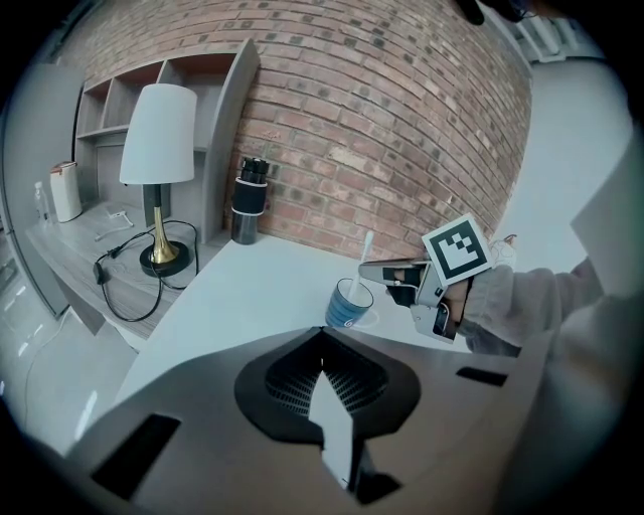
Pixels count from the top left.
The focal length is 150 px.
At what distance from the camera does the point located at (252, 286) appear?
Answer:
323 millimeters
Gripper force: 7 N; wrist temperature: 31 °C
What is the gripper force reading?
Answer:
7 N
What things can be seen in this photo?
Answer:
There is a lamp with a cable, a shelf unit, a dark bottle, a cup with a white stick-like item in it, a hand-held gripper with a square marker, and a brick wall.
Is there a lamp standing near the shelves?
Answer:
Yes, a lamp stands in front of the shelves.
does the camera sit more than 700 millimeters from the black flask located at (248, 199)
Answer:
no
Compute the depth of point (273, 205) in camera coordinates.
Answer:
490 millimeters
depth from camera for the brick wall located at (401, 130)
Answer:
382 millimeters
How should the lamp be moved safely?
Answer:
Hold its stem and mind the cable.
